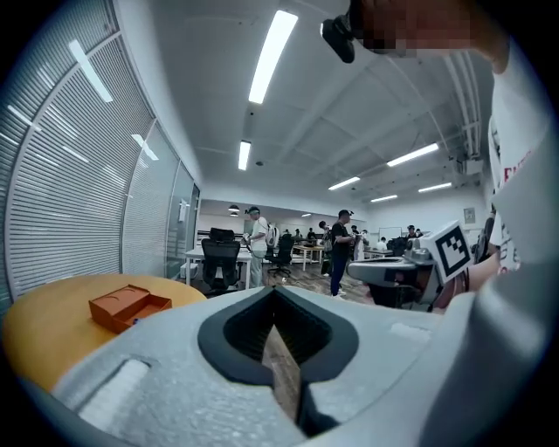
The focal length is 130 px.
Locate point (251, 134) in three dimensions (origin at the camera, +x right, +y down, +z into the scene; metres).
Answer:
(-0.714, -2.340, 3.114)

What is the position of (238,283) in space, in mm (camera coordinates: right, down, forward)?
(-646, 999, 1977)

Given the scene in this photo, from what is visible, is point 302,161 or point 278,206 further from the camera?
point 278,206

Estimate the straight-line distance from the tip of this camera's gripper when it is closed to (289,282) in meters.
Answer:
3.267

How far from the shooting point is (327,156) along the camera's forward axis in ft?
12.630

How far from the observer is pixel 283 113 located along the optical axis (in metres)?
2.443

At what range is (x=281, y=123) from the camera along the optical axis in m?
2.728

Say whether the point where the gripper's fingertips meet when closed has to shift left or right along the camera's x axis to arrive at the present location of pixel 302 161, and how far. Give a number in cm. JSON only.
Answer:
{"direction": "right", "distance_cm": 83.8}

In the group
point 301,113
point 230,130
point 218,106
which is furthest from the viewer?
point 230,130

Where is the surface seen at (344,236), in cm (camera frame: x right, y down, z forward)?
(124.6, 26.5, 229.5)

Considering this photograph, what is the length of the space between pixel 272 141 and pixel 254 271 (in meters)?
3.394

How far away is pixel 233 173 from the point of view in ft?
14.457

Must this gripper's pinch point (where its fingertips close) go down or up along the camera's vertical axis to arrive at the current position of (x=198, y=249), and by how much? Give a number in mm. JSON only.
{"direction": "down", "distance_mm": 439}

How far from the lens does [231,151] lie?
3.517m

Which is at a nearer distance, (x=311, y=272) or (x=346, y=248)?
(x=346, y=248)

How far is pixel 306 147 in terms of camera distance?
3.574 m

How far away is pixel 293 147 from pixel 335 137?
4.056 feet

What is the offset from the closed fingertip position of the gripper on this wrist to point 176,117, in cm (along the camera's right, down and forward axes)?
(-161.7, -172.7, 133.7)

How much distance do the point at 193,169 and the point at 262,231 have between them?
244.6cm

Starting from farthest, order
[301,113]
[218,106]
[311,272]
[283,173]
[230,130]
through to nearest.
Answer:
1. [283,173]
2. [311,272]
3. [230,130]
4. [301,113]
5. [218,106]

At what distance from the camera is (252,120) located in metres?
2.644

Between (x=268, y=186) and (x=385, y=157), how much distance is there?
4.115 m

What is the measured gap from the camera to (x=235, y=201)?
4475mm

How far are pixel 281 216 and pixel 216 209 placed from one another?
2885 mm

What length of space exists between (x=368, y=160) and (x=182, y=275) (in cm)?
603.7

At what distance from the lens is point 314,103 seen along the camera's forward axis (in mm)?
2079

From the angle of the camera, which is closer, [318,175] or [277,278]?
[277,278]
